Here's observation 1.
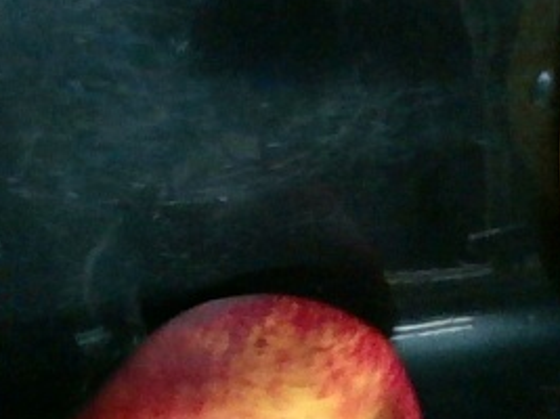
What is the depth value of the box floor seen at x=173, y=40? The distance between the lens and the box floor seen at x=173, y=40 is 173 mm.
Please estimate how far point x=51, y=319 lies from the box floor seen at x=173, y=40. Point x=51, y=319 and the box floor seen at x=173, y=40 are 75 mm apart.
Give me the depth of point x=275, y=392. The depth at point x=275, y=392 is 149 mm.
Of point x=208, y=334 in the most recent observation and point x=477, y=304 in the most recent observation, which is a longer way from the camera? Between point x=208, y=334 in the most recent observation and point x=477, y=304 in the most recent observation, the greater distance from the camera belongs to point x=477, y=304 in the most recent observation.
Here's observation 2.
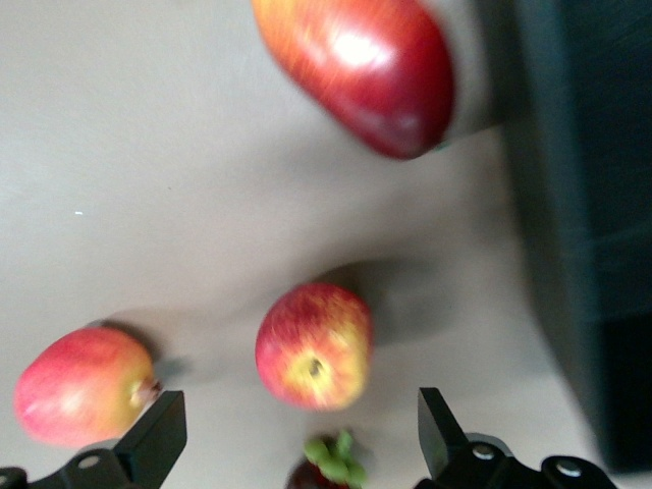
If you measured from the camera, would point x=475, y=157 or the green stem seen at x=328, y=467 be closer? Of point x=475, y=157 and the green stem seen at x=328, y=467, the shallower in depth is point x=475, y=157.
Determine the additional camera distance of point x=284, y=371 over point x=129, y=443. Along the viewing axis, point x=284, y=371 lies beyond point x=129, y=443 by 103 mm.
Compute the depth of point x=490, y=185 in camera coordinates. The estimated depth of point x=490, y=185 from the camera is 228 mm.
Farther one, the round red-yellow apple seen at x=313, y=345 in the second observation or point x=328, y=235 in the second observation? When the round red-yellow apple seen at x=313, y=345 in the second observation and point x=328, y=235 in the second observation are compared by camera distance, the farther is point x=328, y=235 in the second observation.
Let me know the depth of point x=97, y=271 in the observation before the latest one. The distance from the camera to point x=97, y=271 in the observation before the latest one is 196 mm.
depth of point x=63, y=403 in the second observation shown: From where the picture was taken, point x=63, y=403 in the second observation shown is about 240 mm away.
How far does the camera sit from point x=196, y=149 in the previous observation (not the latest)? Point x=196, y=149 in the previous observation (not the latest) sits 183 mm from the camera.
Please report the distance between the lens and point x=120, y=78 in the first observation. Point x=120, y=78 in the first observation appears at a camera distance of 177 mm.
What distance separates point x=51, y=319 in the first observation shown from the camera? Point x=51, y=319 in the first observation shown lies at roughly 201 mm from the camera.
